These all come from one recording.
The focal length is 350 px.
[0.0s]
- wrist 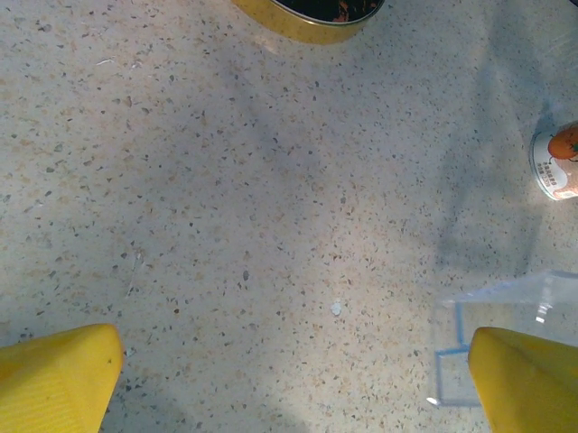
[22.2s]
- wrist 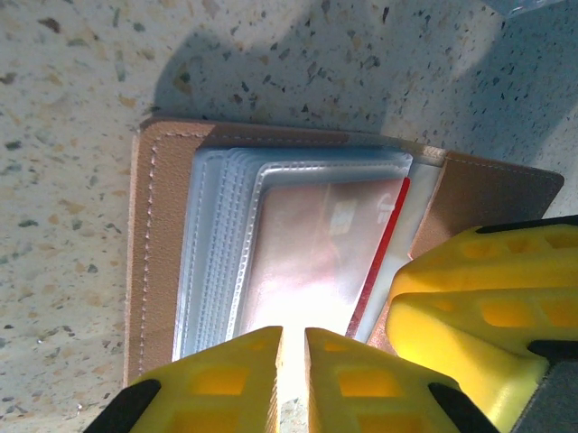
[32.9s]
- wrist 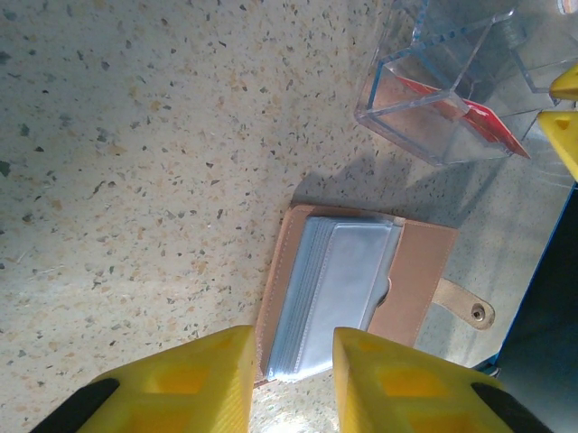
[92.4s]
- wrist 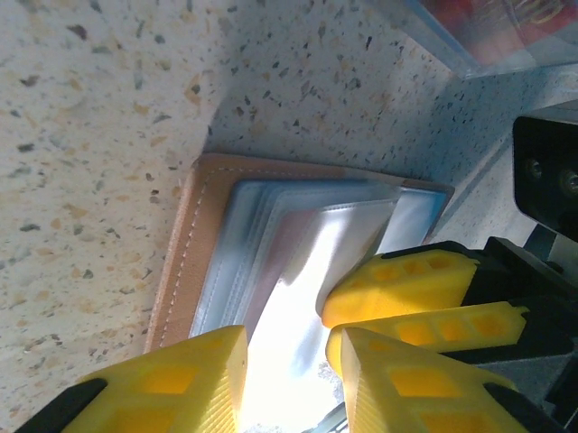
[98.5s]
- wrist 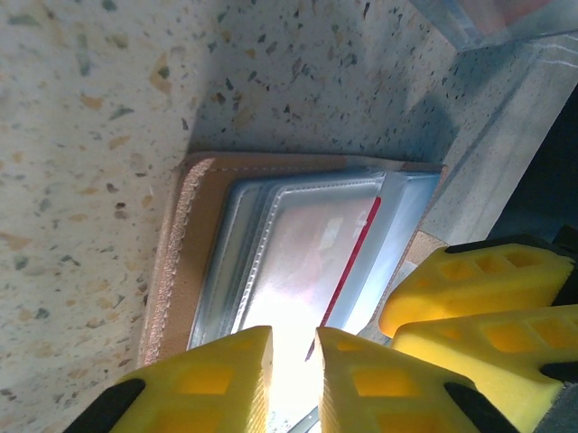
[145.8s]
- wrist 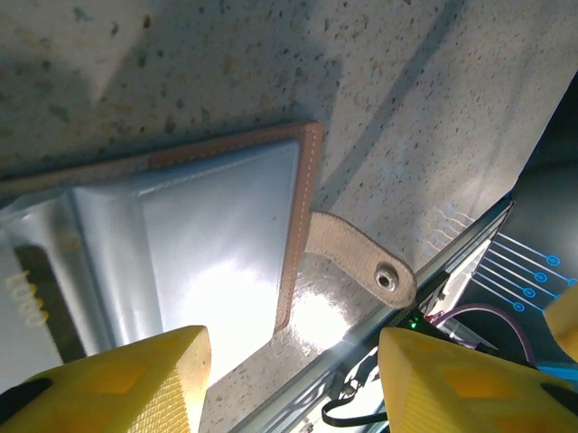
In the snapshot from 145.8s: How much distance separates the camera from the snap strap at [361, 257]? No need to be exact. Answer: about 140 millimeters
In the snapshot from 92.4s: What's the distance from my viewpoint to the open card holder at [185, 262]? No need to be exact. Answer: about 95 millimeters
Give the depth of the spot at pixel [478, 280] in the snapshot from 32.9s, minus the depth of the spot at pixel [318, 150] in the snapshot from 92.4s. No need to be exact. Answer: 299 millimeters
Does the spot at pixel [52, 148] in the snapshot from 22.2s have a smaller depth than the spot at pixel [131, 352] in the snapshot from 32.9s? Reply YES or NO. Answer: YES
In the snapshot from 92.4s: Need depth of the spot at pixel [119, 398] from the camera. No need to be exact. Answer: about 58 millimeters
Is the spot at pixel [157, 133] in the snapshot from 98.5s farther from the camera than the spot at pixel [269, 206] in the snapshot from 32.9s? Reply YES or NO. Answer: NO
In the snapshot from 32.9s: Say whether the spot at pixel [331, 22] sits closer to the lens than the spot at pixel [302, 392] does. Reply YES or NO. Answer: YES
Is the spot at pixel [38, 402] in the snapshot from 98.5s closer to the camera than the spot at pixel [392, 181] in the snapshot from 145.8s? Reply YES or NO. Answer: YES
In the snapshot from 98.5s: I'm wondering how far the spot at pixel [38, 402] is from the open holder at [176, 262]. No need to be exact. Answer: about 41 millimeters
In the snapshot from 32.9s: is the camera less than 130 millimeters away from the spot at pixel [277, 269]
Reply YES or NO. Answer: NO
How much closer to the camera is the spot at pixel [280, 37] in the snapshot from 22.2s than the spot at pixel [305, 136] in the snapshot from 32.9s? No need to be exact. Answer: 86 millimeters
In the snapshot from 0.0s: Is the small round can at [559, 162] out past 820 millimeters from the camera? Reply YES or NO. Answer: NO
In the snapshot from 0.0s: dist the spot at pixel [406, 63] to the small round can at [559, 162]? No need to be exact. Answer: about 181 millimeters
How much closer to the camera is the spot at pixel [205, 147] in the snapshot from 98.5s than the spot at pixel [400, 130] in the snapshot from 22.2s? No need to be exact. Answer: 47 millimeters
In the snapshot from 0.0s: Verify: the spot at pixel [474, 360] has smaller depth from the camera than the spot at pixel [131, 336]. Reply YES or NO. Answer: YES
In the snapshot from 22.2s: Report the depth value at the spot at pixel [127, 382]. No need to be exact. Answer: about 102 millimeters
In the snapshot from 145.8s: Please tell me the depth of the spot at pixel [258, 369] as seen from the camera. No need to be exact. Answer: about 194 millimeters
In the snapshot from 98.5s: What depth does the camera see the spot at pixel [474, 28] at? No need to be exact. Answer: about 117 millimeters
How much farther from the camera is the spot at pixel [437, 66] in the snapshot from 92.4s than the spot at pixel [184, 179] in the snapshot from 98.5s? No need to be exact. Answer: 70 millimeters
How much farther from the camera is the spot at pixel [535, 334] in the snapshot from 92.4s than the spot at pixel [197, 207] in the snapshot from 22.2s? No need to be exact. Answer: 25 millimeters
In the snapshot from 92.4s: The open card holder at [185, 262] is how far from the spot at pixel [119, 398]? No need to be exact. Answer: about 41 millimeters
